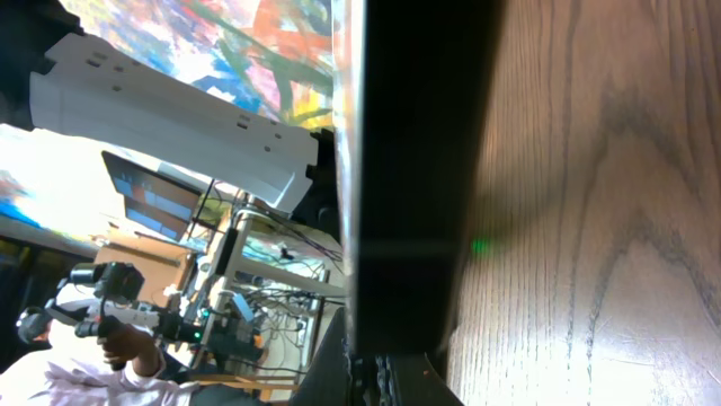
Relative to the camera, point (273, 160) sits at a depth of 28.9 cm.
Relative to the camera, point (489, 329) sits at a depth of 30.5 cm.
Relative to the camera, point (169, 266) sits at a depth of 341.8 cm.
